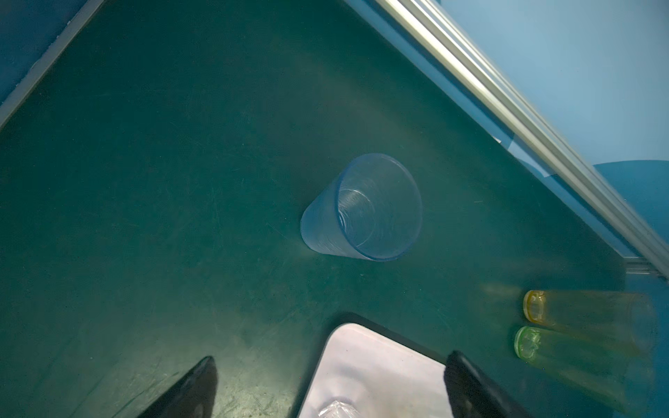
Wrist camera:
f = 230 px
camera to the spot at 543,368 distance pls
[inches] Depth: 15.4 in.
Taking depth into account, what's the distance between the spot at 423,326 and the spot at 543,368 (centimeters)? Looks like 22.9 cm.
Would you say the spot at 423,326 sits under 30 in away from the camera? yep
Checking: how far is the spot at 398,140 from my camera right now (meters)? Looks like 0.372 m.
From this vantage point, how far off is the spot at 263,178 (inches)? The spot at 263,178 sits about 11.3 in away.
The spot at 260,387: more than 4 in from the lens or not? yep
